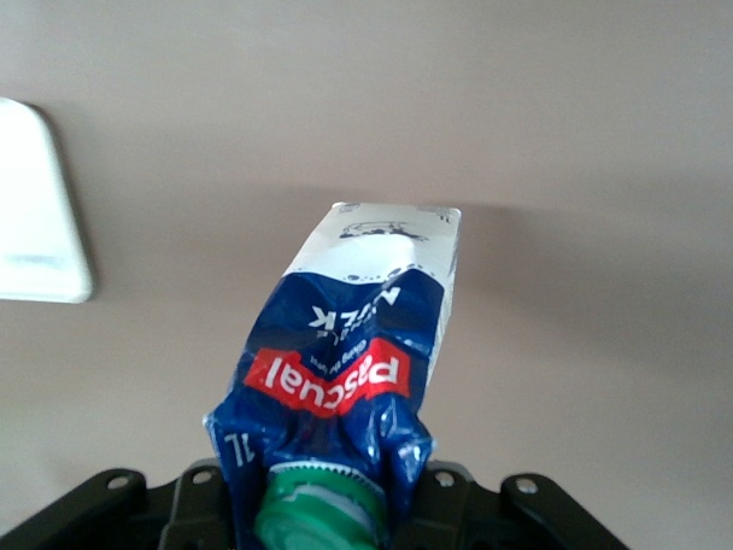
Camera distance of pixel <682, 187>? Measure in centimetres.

Approximately 35.6 centimetres

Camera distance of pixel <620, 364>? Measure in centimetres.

Approximately 42.0 centimetres

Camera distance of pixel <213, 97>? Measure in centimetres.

Approximately 42.2 centimetres

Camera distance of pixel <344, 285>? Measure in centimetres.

Approximately 17.1 centimetres

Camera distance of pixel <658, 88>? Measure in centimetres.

Approximately 33.6 centimetres

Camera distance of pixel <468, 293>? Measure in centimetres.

Approximately 43.1 centimetres

